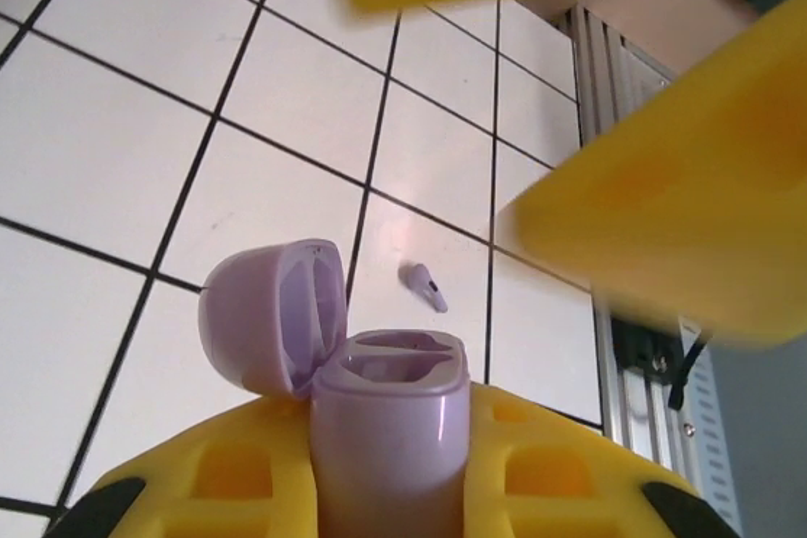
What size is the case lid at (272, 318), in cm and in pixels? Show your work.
Actual span ≈ 1.9 cm
Opposite edges: (272, 247), (272, 395)
Span in the image = 395 - 247 = 148 px
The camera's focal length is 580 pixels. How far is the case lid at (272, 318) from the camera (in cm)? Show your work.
Distance = focal length · actual span / span in the image = 580 · 1.9 / 148 = 7.4 cm
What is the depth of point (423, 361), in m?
0.079
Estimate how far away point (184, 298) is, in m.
0.269
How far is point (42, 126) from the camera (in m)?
0.267
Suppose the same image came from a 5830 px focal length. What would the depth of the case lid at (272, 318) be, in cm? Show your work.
Distance = focal length · actual span / span in the image = 5830 · 1.9 / 148 = 74.8 cm
